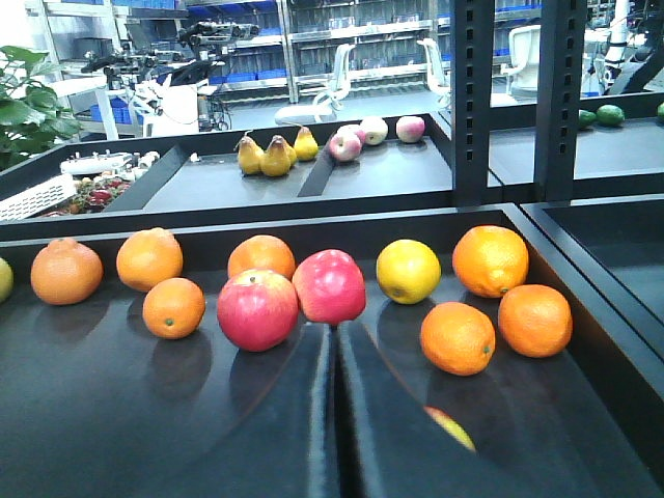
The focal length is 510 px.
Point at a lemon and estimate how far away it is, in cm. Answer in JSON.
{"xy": [407, 265], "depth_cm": 65.3}
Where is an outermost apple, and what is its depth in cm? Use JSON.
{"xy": [256, 303], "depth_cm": 58.4}
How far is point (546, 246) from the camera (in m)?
0.66
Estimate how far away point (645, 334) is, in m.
0.48
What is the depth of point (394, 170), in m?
1.27
